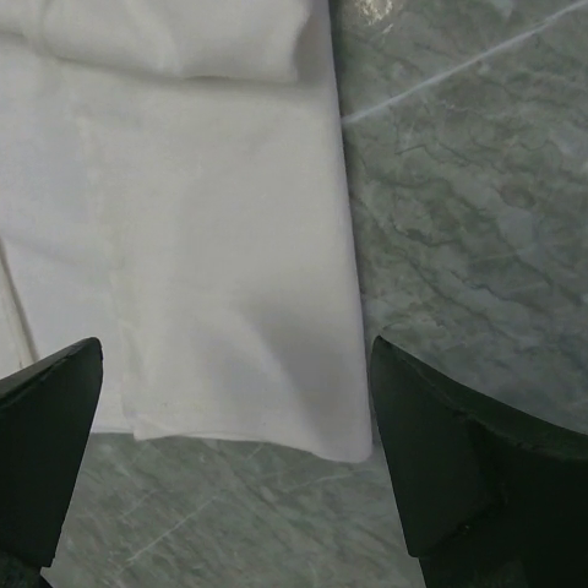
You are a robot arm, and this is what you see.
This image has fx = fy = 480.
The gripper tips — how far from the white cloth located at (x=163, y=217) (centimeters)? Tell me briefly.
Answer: Close to 7.9 cm.
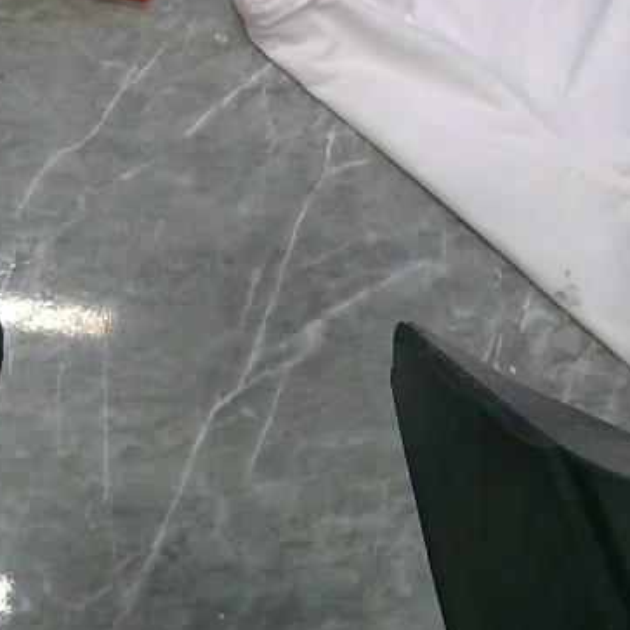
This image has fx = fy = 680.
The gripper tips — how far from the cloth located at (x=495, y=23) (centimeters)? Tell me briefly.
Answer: Close to 38.4 cm.
